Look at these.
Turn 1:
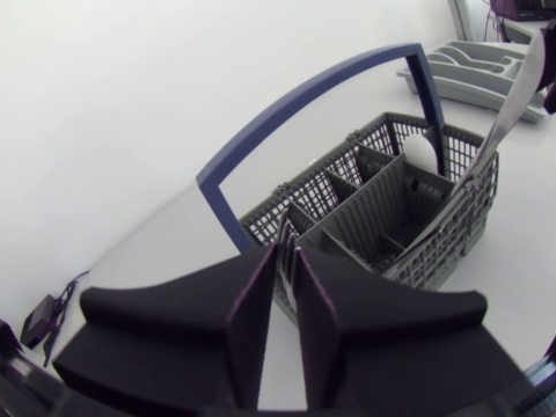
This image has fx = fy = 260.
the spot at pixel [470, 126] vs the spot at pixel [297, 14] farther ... The spot at pixel [297, 14]
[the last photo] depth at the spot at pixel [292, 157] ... 54.9 cm
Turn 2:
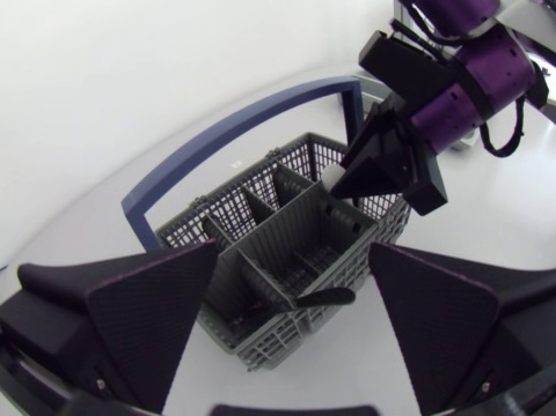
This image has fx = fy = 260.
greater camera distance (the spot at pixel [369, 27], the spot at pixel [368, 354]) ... The spot at pixel [369, 27]
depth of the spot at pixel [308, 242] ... 28.8 cm
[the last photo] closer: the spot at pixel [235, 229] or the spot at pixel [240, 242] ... The spot at pixel [240, 242]
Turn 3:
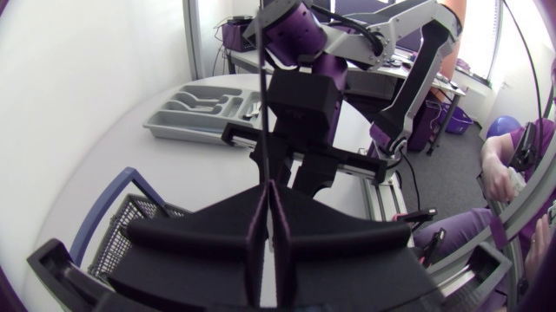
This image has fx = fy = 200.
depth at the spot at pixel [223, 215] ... 5.5 cm
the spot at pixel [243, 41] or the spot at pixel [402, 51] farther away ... The spot at pixel [402, 51]
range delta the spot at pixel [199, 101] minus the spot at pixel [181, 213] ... 42.9 cm
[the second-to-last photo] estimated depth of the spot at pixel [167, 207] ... 44.7 cm
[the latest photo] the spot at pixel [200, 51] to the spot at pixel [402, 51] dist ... 205.0 cm
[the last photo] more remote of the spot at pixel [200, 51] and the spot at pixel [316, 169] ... The spot at pixel [200, 51]
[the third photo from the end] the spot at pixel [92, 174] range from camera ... 57.0 cm
